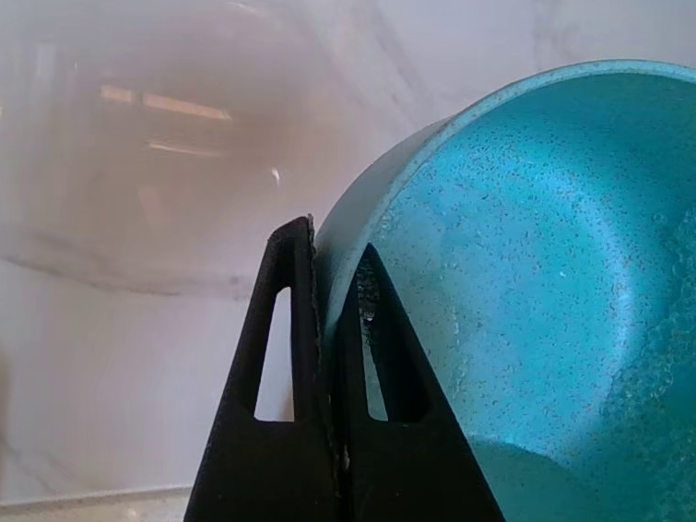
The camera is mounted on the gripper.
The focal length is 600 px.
Of the surface at <100, 192> and the surface at <381, 104>, the more remote from the camera is the surface at <381, 104>.
The surface at <100, 192> and the surface at <225, 299> sit about 13.8cm from each other.
The distance separating the surface at <448, 40> and the surface at <230, 312> is roughly 28.2cm.
In this image, the depth of the surface at <230, 312> is roughly 48.7cm.
The surface at <131, 275> sits 42.9cm from the camera.
Measured from the camera, the surface at <225, 299> is 47.9cm away.
The camera is separated from the surface at <37, 417> by 43.4cm.
Seen from the camera, the surface at <448, 40> lies at a depth of 49.2cm.
